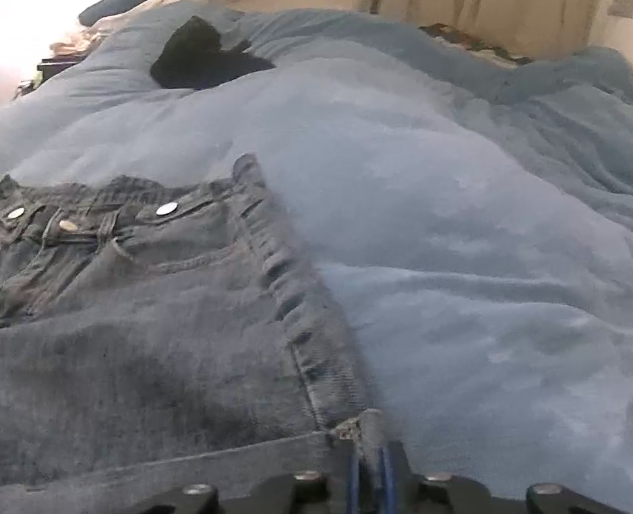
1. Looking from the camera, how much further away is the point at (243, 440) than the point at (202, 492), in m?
0.109 meters.
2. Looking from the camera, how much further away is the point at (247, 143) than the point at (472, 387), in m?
0.325 meters.
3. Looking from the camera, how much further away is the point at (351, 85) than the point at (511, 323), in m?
0.581 meters.
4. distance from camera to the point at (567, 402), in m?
0.214 meters.
